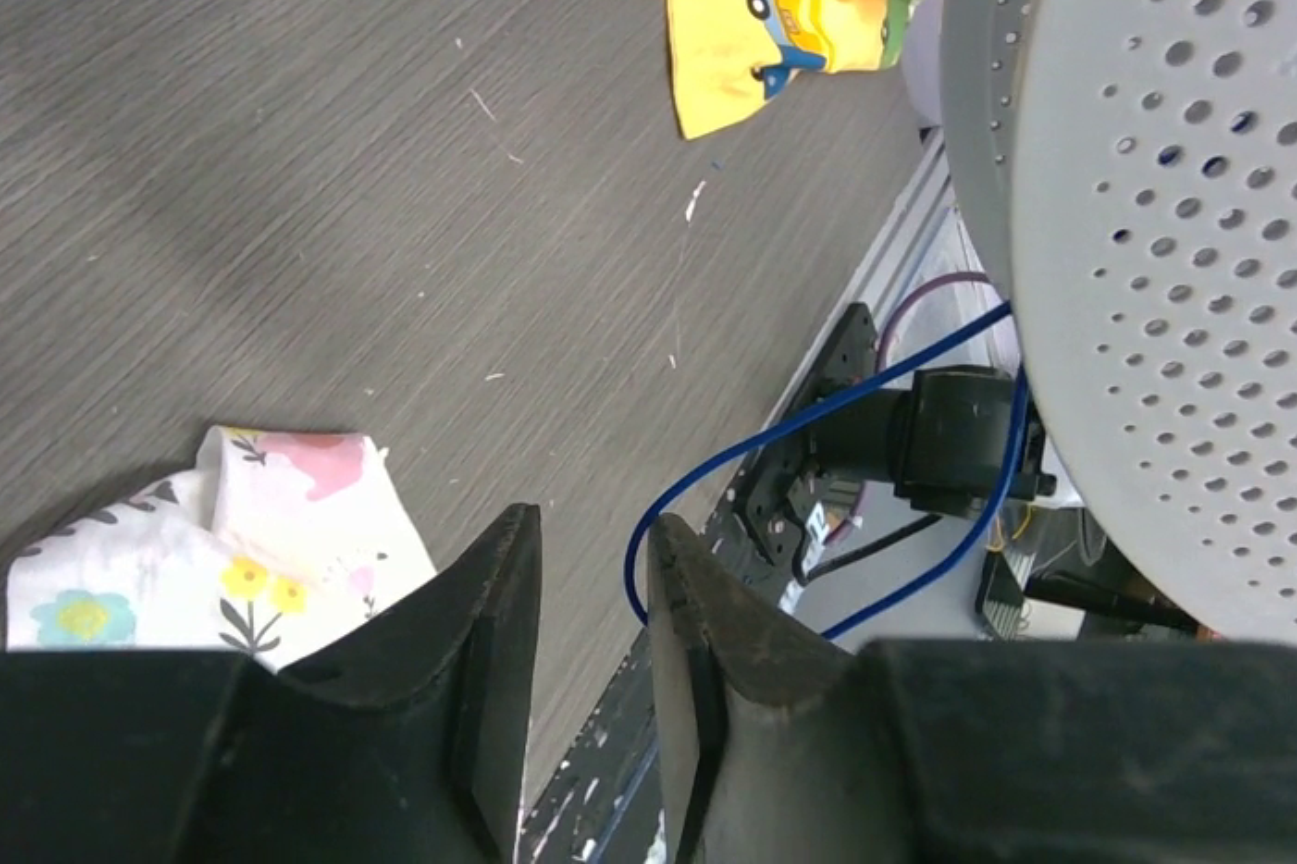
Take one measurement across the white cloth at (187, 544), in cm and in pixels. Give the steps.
Physical size ≈ 12.8 cm
Edge pixels: (49, 537), (428, 558)
Size in the image = √((428 - 49)² + (558 - 537)²) = 380 px
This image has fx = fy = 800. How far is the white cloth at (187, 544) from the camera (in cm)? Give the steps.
Depth = focal length × physical size / size in the image = 800 × 12.8 / 380 = 26.9 cm
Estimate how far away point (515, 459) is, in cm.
36.7
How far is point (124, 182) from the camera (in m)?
0.24
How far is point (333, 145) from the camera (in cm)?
28.8
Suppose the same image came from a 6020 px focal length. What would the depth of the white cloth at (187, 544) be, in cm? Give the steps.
Depth = focal length × physical size / size in the image = 6020 × 12.8 / 380 = 202.8 cm
